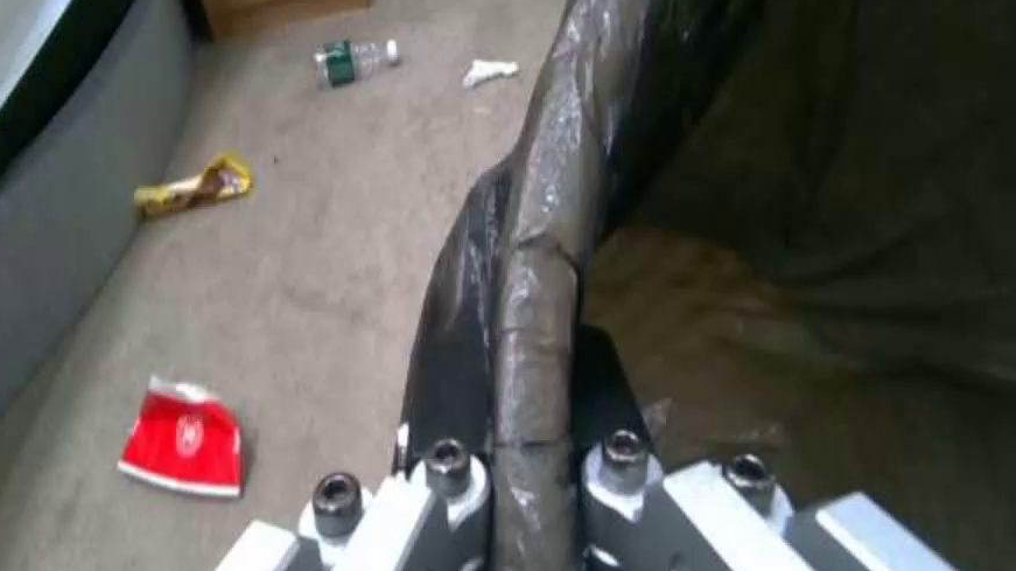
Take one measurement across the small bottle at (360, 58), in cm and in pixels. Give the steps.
Actual span ≈ 16.7 cm
Edge pixels: (317, 68), (398, 51)
Span in pixels = sqrt((398 - 317)^2 + (68 - 51)^2) = 83 px
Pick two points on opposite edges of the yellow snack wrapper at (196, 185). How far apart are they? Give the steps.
Actual span ≈ 19.8 cm
Edge pixels: (135, 206), (248, 168)
Span in pixels = sqrt((248 - 135)^2 + (206 - 168)^2) = 119 px
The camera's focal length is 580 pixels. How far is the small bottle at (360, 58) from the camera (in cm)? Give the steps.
Depth = focal length * actual span / span in pixels = 580 * 16.7 / 83 = 116.7 cm
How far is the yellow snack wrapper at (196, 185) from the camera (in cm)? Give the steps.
Depth = focal length * actual span / span in pixels = 580 * 19.8 / 119 = 96.5 cm
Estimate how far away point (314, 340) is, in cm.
78.1
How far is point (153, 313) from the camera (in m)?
0.863
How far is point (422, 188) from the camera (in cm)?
94.7
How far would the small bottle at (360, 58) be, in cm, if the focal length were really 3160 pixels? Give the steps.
Depth = focal length * actual span / span in pixels = 3160 * 16.7 / 83 = 635.8 cm
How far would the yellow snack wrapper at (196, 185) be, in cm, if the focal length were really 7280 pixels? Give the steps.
Depth = focal length * actual span / span in pixels = 7280 * 19.8 / 119 = 1211.3 cm
